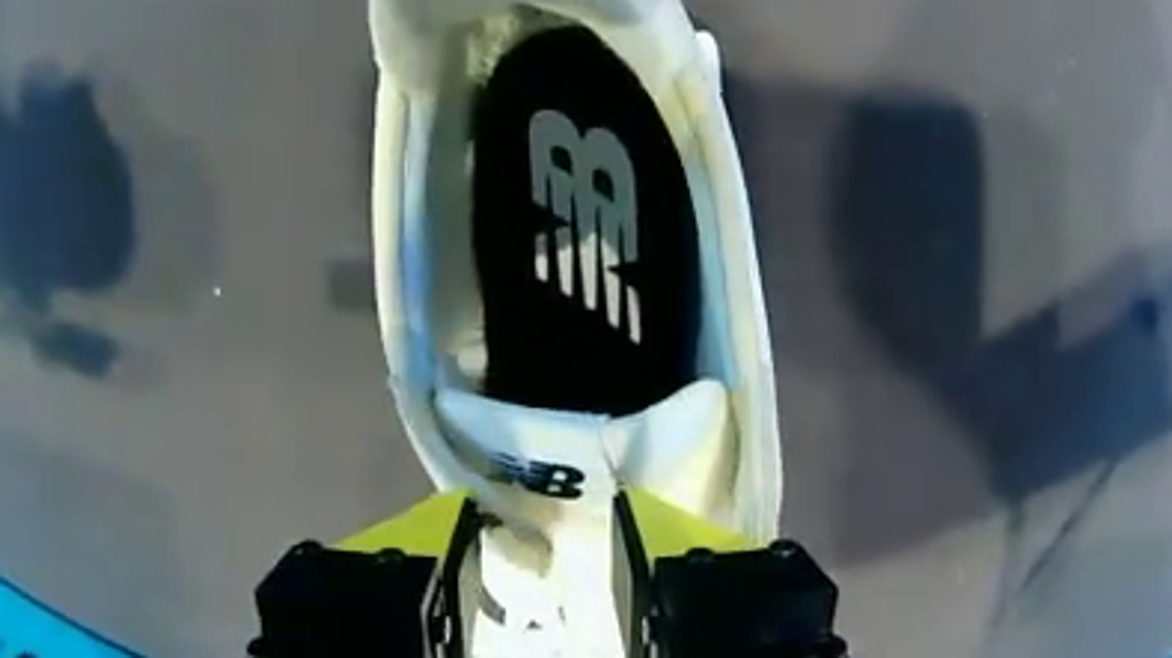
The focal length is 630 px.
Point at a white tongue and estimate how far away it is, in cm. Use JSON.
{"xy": [563, 457], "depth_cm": 11.1}
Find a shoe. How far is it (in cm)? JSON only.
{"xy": [569, 296], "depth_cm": 16.4}
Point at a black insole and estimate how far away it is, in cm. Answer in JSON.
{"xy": [575, 159], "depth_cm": 15.5}
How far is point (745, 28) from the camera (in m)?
0.186
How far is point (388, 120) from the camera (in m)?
0.113
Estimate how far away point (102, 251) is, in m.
0.217
